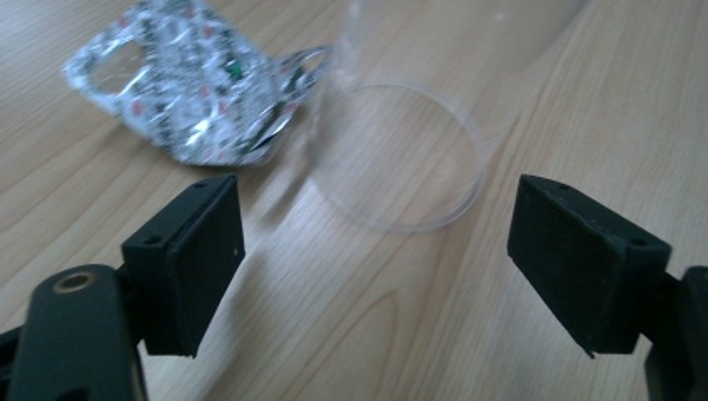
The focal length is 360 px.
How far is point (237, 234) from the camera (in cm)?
9.5
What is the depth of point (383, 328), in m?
0.112
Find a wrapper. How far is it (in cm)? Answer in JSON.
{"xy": [189, 87], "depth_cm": 13.5}
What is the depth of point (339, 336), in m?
0.110
